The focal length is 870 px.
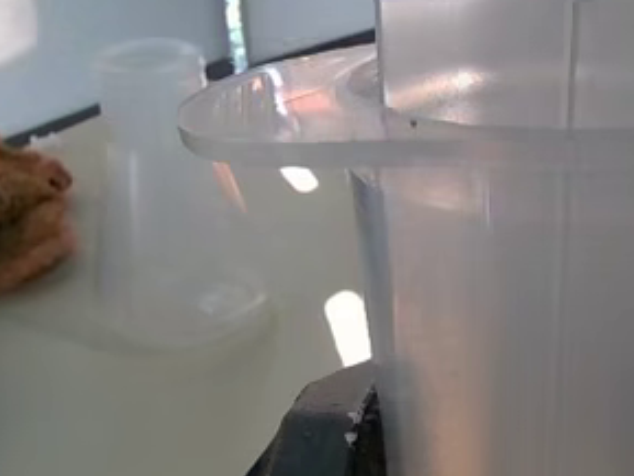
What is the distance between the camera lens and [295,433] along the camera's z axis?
0.077 m

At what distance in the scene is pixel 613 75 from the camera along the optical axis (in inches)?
2.64

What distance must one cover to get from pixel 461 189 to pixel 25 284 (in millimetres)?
465

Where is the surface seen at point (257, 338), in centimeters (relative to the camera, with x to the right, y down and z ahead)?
(-2.9, 5.1, 44.1)

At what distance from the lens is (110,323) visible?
1.477 ft

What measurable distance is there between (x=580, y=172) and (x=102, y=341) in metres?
0.408

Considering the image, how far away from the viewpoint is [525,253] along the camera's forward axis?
0.228 ft

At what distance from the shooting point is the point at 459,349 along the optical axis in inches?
2.96

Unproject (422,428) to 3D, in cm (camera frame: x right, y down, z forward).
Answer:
(1.0, 1.8, 8.0)

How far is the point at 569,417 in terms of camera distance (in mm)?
73

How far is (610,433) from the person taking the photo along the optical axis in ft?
0.240

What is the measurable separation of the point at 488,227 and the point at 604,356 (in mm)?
15

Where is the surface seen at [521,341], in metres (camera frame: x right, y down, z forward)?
(0.017, 0.009, 0.072)

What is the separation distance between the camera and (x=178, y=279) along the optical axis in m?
0.419

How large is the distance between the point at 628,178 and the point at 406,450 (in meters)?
0.034

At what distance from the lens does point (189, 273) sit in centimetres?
42.0
